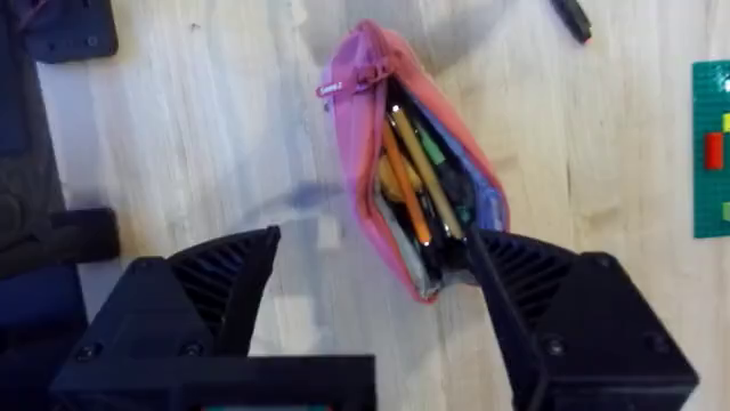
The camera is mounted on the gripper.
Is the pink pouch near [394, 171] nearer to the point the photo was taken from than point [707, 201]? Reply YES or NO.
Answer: YES
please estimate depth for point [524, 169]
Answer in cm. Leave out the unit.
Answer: 37.8
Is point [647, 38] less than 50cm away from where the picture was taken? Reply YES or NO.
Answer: YES
